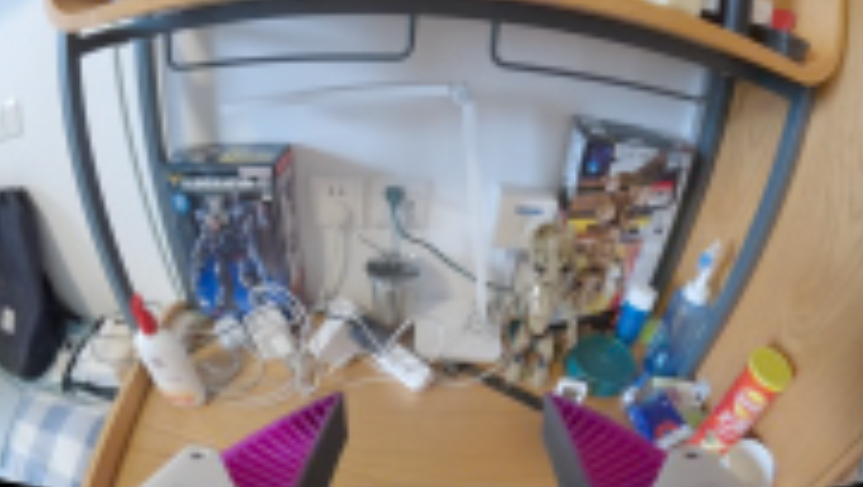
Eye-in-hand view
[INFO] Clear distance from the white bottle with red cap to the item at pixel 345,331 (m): 0.174
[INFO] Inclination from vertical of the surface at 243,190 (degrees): 1
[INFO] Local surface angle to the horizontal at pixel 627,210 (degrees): 90
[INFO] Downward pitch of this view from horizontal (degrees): 33
